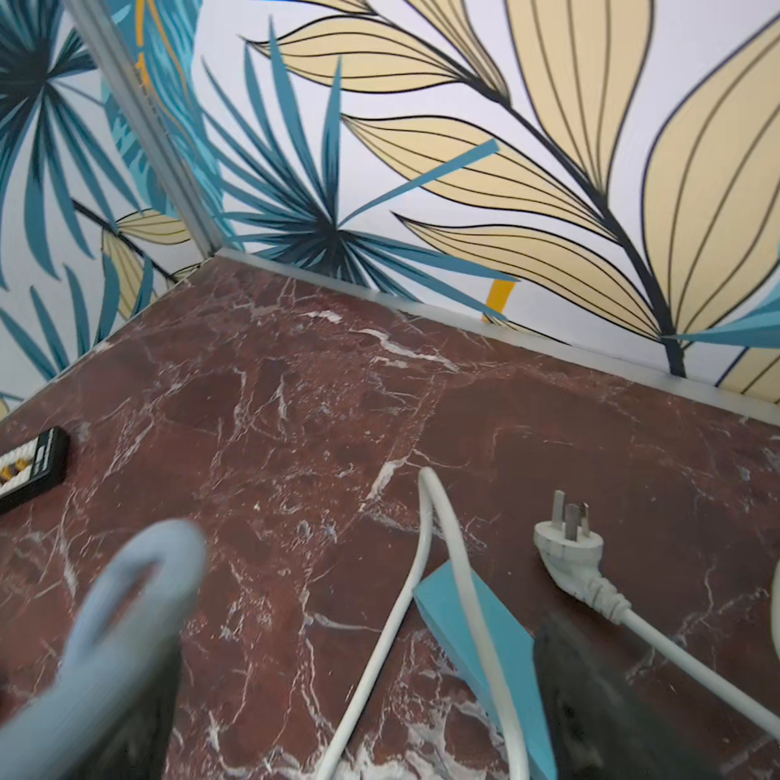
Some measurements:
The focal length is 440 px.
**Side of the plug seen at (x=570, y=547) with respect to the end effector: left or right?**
right

